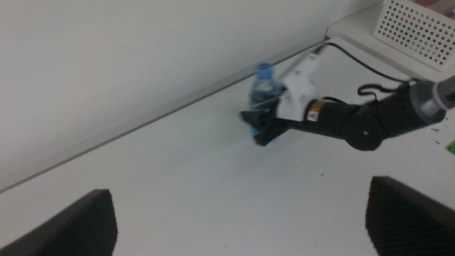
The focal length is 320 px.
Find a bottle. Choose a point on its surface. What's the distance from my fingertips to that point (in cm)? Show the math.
Where the fingertips would meet: at (238, 211), depth ≈ 11.9 cm
Bottle: at (266, 91), depth ≈ 56.3 cm
Forward = object depth − fingertip depth = 56.3 − 11.9 = 44.4 cm
Right of the fingertips ≈ 6.4 cm
Down from the fingertips ≈ -9.5 cm
Straight-line distance = √(forward² + right² + down²) = √(44.4² + 6.4² + (-9.5)²) = 45.9 cm
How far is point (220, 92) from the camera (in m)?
0.78
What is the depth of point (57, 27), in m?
0.50
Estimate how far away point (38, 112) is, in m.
0.57
